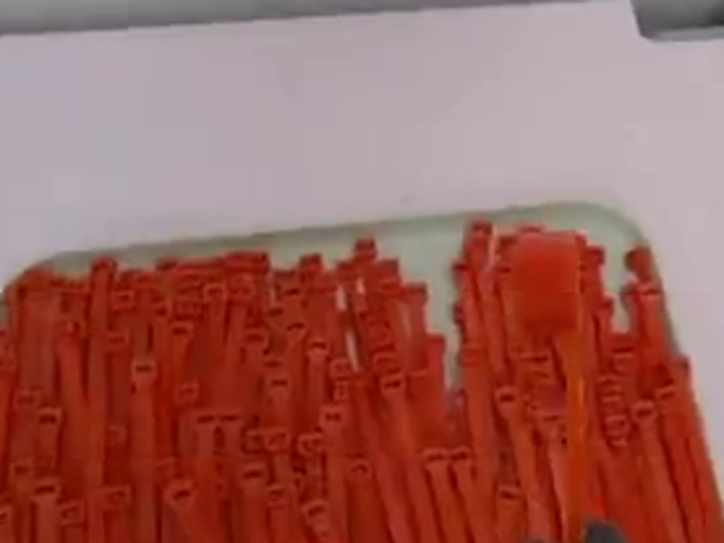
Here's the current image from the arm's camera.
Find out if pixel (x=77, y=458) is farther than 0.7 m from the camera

Nope.

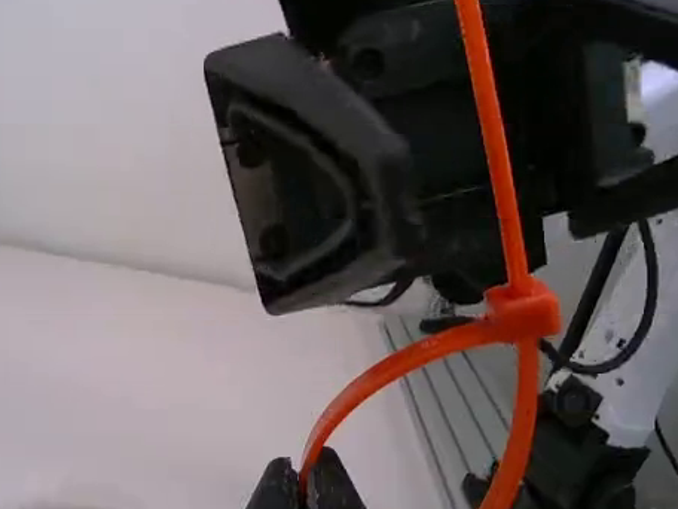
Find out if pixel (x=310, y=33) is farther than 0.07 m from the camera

Yep.

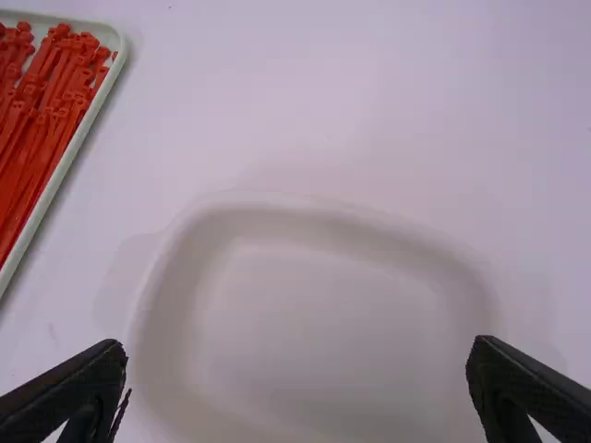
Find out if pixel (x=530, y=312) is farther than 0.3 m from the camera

Nope.

